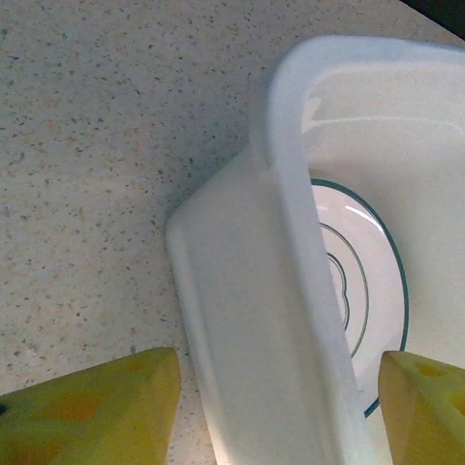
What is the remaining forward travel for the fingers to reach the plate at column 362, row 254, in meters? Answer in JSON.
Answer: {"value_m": 0.202}
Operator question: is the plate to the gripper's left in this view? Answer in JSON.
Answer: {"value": false}
